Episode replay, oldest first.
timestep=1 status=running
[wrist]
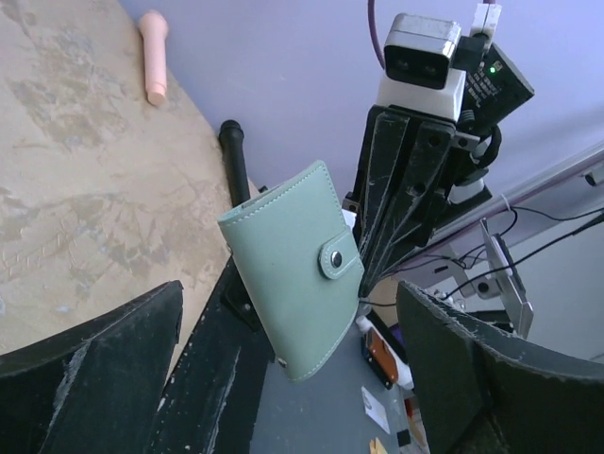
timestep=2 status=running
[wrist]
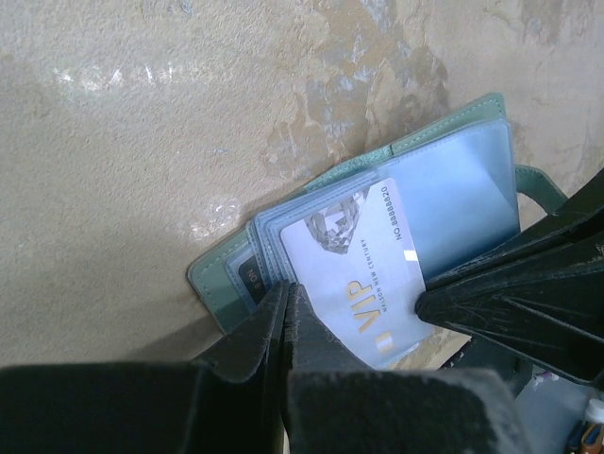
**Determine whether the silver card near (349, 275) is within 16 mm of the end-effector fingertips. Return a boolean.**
False

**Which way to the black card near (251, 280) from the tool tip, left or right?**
left

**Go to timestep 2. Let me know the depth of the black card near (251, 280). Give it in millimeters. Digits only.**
144

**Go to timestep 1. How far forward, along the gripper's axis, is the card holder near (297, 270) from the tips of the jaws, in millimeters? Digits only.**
35

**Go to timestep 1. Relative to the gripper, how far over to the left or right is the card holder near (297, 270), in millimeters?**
3 right

